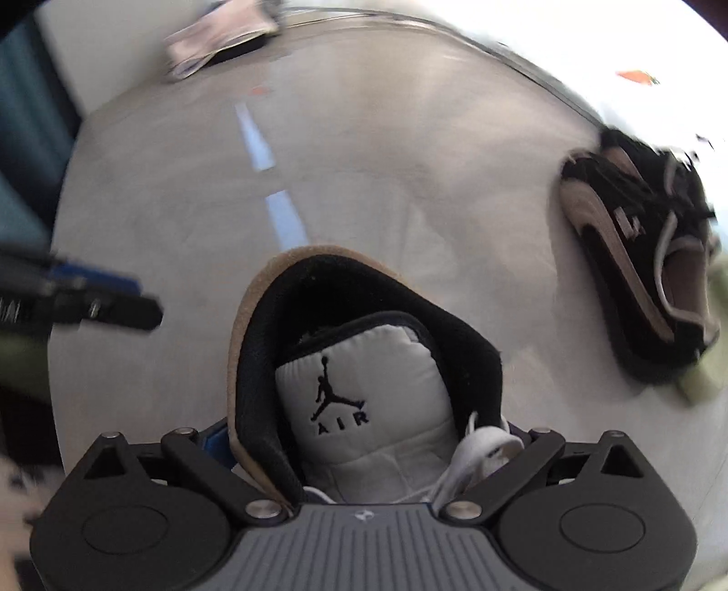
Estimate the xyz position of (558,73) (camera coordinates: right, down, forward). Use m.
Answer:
(0.284, -0.376, 0.326)

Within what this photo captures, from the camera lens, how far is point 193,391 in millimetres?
197

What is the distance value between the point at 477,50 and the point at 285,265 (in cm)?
58.3

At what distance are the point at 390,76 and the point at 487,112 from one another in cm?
13.7

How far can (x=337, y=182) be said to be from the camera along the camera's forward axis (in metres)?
0.264

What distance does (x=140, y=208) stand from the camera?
0.865 feet

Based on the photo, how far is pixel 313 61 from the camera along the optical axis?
0.376m

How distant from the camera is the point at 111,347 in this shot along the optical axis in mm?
209

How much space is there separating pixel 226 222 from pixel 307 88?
0.762ft

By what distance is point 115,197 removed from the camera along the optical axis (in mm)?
275

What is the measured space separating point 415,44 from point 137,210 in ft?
1.613

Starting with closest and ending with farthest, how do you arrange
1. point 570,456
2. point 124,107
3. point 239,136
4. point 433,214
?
point 570,456 < point 433,214 < point 239,136 < point 124,107

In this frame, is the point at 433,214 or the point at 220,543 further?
the point at 433,214

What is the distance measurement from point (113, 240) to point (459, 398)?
1.060 feet

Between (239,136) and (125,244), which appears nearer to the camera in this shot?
(125,244)

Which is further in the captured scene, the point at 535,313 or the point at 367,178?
the point at 367,178

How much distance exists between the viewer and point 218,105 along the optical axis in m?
0.334

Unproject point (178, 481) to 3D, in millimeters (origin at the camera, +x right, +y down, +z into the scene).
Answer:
(-50, 40, 75)

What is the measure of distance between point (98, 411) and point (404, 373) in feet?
0.752

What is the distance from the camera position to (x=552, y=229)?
0.247 meters

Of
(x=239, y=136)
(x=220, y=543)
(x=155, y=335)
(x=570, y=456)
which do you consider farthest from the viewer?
(x=239, y=136)

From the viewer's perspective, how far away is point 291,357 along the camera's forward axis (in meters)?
0.118

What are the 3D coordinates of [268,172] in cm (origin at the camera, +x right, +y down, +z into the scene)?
(-8.6, -14.2, 27.2)
